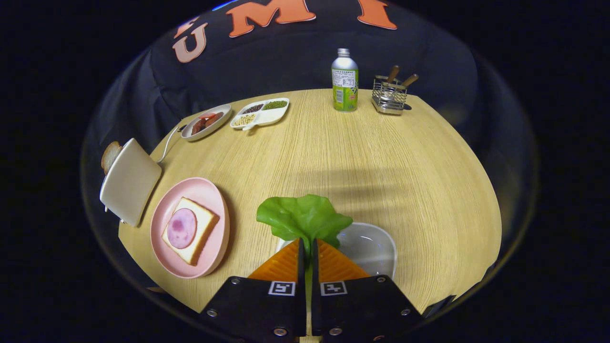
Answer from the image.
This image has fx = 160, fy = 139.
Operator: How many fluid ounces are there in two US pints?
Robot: Two US pints are equal to 32 US fluid ounces.
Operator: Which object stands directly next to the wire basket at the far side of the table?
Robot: A green and white bottle
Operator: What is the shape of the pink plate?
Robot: Round
Operator: Tell me the distance from the camera to the ham-topped bread at 190,231. (Unit: centimeters)
Robot: approximately 17.8 cm
Operator: Distance of the spot at pixel 388,74 from camera < 93 cm? Yes or no?
Robot: yes
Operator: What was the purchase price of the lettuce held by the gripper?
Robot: The price of the lettuce cannot be determined from the photo.
Operator: If I'm looking through this camera, how far away is the spot at pixel 335,89 (centimeters)?
Robot: approximately 30.3 cm
Operator: Find the depth of the pink plate at 209,195. (Unit: centimeters)
Robot: approximately 22.5 cm
